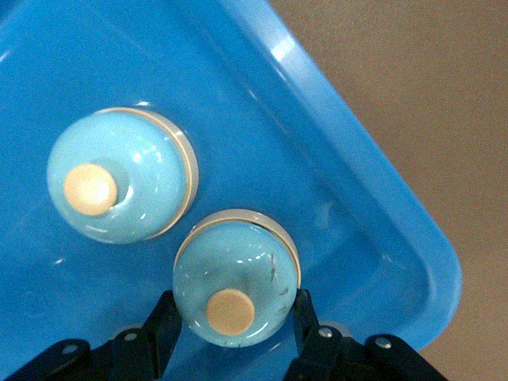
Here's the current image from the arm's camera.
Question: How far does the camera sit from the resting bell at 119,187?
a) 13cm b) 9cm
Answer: a)

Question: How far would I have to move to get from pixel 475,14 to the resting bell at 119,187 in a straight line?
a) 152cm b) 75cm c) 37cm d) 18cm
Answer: d)

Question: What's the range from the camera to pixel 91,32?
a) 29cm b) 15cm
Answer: b)

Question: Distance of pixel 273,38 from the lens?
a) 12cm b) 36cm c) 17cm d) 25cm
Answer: a)

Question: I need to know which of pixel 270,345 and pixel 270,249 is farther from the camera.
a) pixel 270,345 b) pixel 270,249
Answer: a)

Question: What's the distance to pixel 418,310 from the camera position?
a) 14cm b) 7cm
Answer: a)

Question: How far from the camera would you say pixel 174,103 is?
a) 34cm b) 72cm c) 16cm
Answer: c)

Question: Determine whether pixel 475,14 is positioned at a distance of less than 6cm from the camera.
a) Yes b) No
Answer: b)

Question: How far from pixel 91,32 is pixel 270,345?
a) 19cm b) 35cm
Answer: a)

